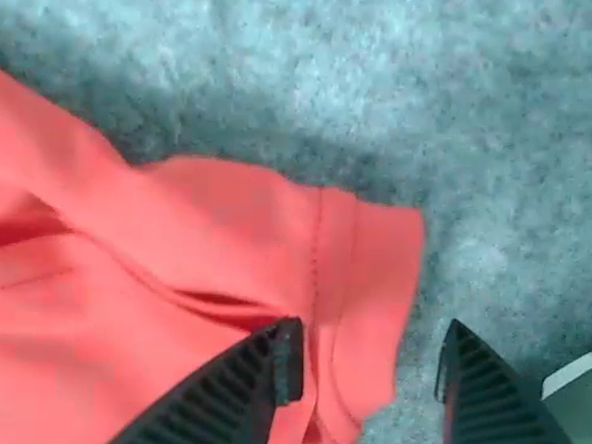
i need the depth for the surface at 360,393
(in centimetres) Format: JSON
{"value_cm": 15.6}

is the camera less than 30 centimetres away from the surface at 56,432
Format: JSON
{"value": true}

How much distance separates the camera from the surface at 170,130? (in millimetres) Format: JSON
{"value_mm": 155}

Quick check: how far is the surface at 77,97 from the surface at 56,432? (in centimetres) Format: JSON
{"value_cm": 9.8}

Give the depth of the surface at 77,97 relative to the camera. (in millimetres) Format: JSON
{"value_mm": 152}

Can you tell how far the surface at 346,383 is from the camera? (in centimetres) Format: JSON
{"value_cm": 15.5}

